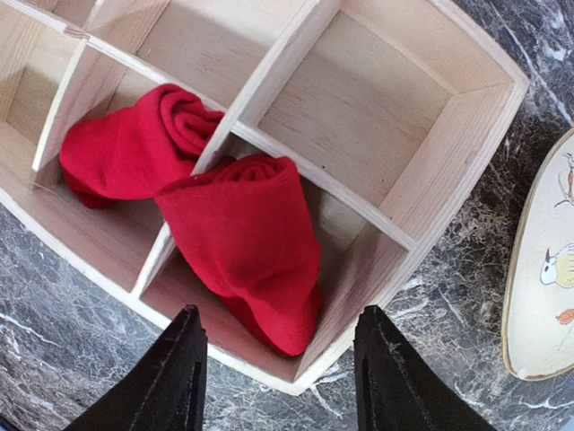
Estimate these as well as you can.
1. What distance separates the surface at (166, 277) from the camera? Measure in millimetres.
128 mm
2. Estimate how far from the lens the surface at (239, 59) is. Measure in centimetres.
13.0 cm
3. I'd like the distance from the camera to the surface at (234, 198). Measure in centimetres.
8.7 cm
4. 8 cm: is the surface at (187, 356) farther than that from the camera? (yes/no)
No
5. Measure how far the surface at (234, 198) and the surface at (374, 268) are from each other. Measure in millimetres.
63 mm
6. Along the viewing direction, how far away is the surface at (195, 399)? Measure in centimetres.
6.7 cm
